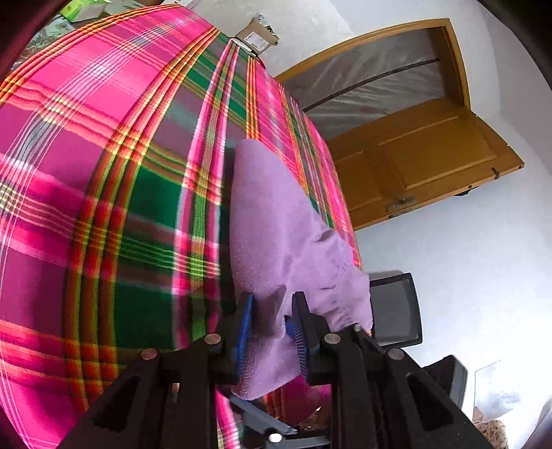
Report the depth value at the point at [354, 158].
A: 75 centimeters
B: 148 centimeters
B

From where this photo was taken, how far away is the garment at [276, 235]?
A: 36 centimeters
B: 8 centimeters
C: 17 centimeters
D: 4 centimeters
C

Give me the range from the camera to the point at [362, 164].
A: 140 centimeters
B: 213 centimeters
A

Can you measure the garment at [276, 235] to the point at [354, 158]?
A: 159 centimeters
B: 44 centimeters
C: 83 centimeters
D: 23 centimeters
A

The point at [423, 243] vs the point at [250, 211]: is the first one farther from the camera?
A: Yes
B: No
A

what's the real distance the point at [223, 293] to the point at [423, 243]
A: 92 centimeters
B: 138 centimeters
C: 206 centimeters
D: 62 centimeters
B

Which sits further from the lens, the point at [223, 293] or the point at [332, 114]?
A: the point at [223, 293]
B: the point at [332, 114]
B

How far away does the point at [95, 203] sit from the point where this was shot?
A: 4 centimeters
B: 9 centimeters
B

